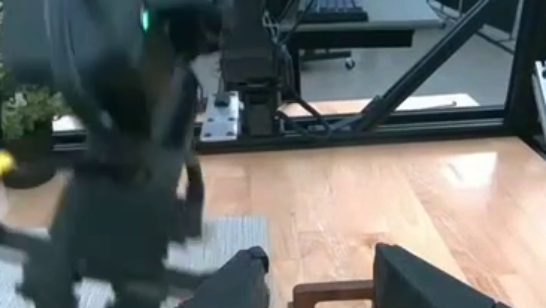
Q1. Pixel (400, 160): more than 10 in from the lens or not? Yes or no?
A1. yes

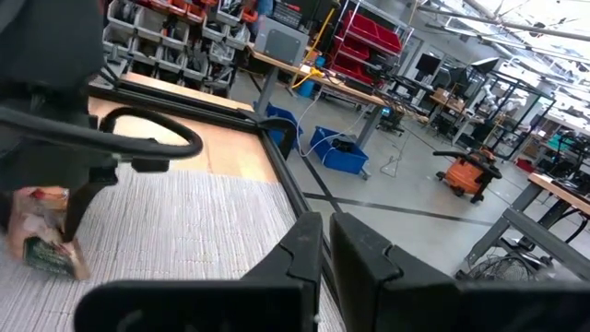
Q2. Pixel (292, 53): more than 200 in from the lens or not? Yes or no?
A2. no

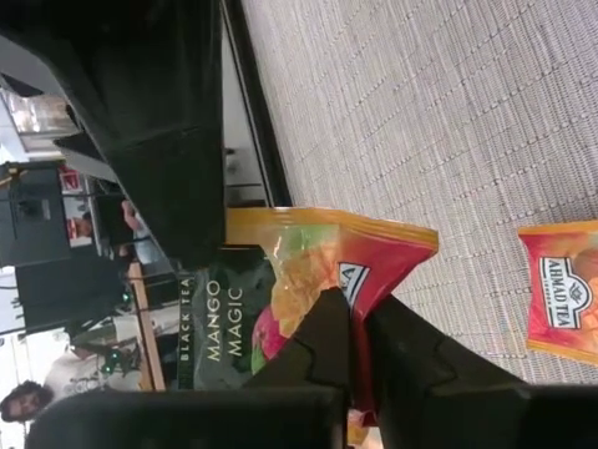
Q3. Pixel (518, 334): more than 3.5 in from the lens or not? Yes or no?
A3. yes

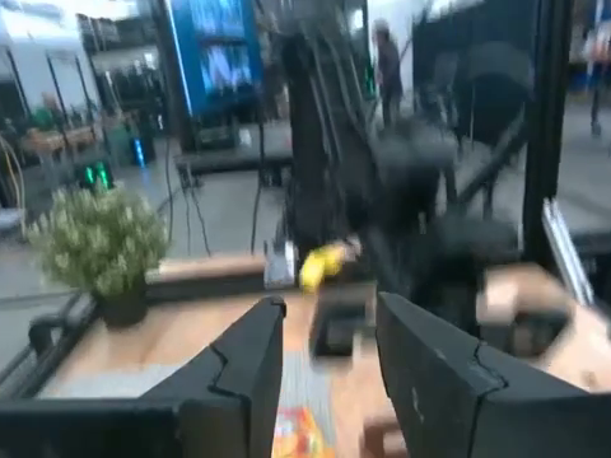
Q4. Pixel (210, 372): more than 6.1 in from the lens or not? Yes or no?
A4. no

